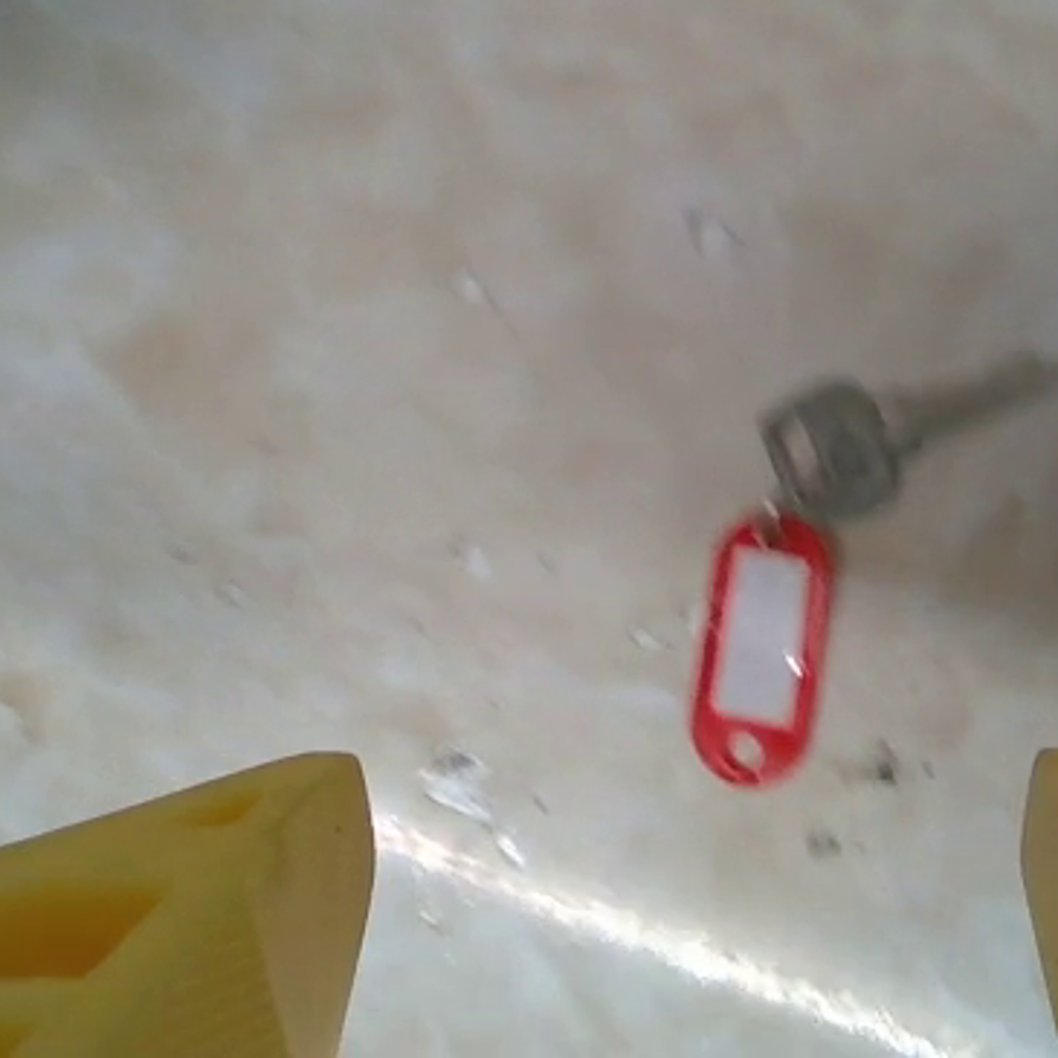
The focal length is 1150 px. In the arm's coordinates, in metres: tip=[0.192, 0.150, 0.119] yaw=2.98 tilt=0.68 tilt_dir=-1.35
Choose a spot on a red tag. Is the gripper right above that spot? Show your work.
Red tag: at (769, 592)
Spot straight below the gripper: (874, 680)
Offset right in the picture ≈ -0.019 m
Offset up in the picture ≈ 0.015 m
Picture right, in the arm's axes = (cos(yaw), sin(yaw)) = (cos(2.98), sin(2.98)) = (-0.987, 0.161)
Picture up, in the arm's axes = (-sin(yaw), cos(yaw)) = (-0.161, -0.987)
Move = offset right * picture right + offset up * picture up = -0.019 * (-0.987, 0.161) + 0.015 * (-0.161, -0.987) = (0.016, -0.018) m
Goal = tip + move = (0.192, 0.150) + (0.016, -0.018) = (0.208, 0.132) m
Length of the move = sqrt(0.016^2 + (-0.018)^2) = 0.024 m
Lined up (within 0.02 m)? 0.024 >= 0.02, so no
